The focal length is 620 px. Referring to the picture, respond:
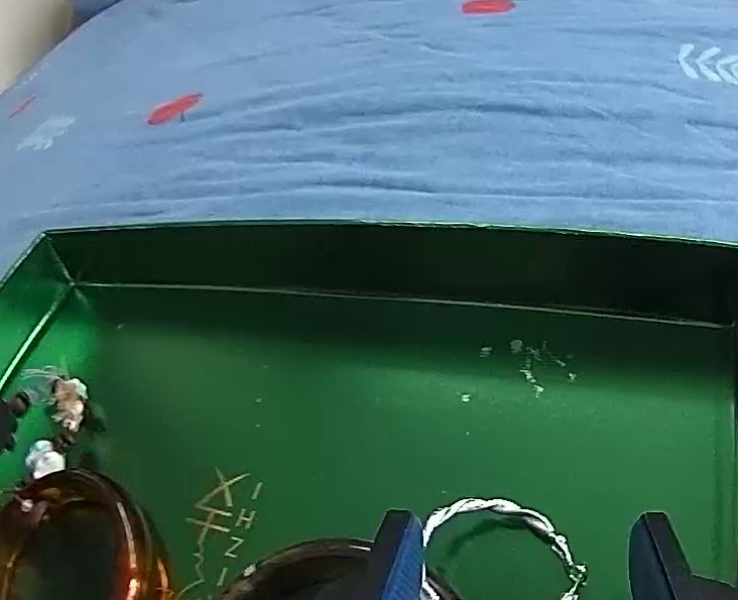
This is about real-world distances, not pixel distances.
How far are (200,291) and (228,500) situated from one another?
10.1cm

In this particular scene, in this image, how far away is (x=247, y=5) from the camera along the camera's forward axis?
66.3cm

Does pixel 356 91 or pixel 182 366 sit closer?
pixel 182 366

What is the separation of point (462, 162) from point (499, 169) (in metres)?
0.020

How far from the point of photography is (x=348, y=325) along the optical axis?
21.8 centimetres

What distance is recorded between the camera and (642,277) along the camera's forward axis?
0.175 m

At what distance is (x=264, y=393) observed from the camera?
0.680ft

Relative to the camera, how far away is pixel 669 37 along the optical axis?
36.3 centimetres

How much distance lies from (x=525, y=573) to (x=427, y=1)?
0.493 m

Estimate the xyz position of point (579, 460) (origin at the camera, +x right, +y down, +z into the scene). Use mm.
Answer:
(57, 44, 159)

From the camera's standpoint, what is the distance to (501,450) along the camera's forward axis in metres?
0.168

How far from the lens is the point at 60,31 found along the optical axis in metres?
1.370

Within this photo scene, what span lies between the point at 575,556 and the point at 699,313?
87 millimetres

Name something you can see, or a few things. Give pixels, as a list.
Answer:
- orange amber bangle (74, 585)
- twisted silver bangle (507, 575)

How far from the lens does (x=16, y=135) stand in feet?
1.886

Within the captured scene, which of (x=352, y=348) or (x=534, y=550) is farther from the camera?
(x=352, y=348)

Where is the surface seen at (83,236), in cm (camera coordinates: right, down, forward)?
(-13.3, -3.1, 26.4)

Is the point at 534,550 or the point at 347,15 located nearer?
the point at 534,550
